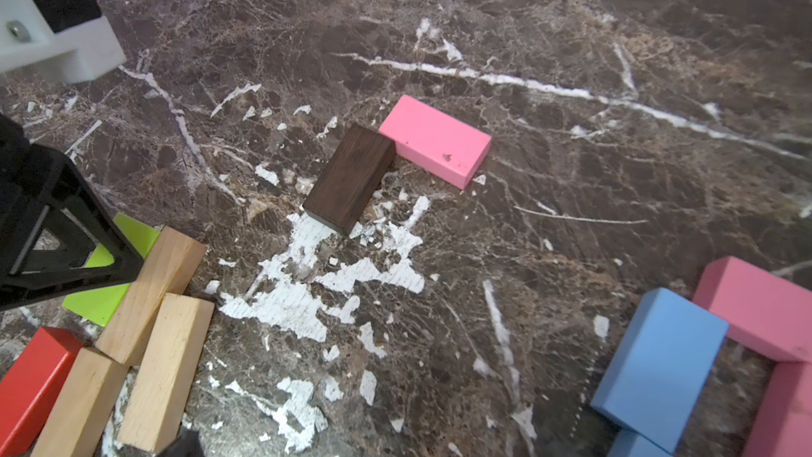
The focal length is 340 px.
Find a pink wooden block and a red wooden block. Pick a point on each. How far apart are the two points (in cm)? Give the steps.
Pink wooden block: at (435, 139), depth ≈ 19.8 cm
Red wooden block: at (24, 390), depth ≈ 19.4 cm
Difference in the image plane ≈ 27.1 cm
Depth difference = 19.8 − 19.4 = 0.4 cm
Straight-line distance = √(difference in the image plane² + depth difference²) = √(27.1² + 0.4²) = 27.1 cm
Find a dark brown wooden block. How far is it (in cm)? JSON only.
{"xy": [350, 179], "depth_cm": 19.9}
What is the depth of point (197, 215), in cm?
22.7
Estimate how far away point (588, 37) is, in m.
0.220
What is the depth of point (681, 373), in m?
0.147
